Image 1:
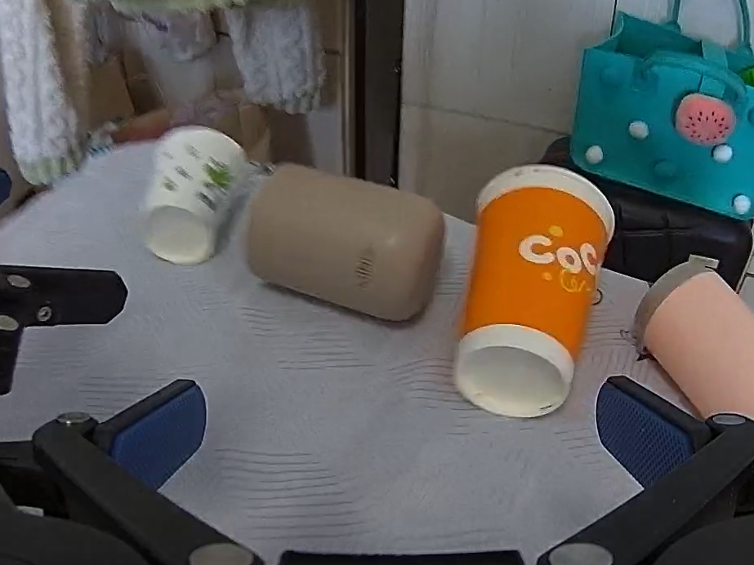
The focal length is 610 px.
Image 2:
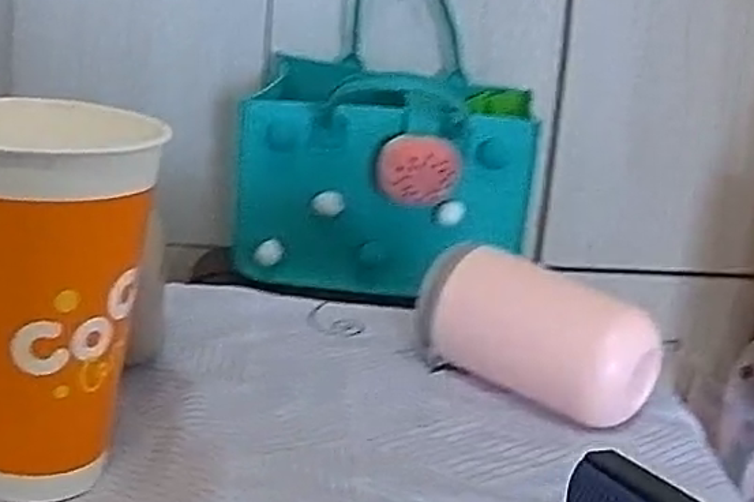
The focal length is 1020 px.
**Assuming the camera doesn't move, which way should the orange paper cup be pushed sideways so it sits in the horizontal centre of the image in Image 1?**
left

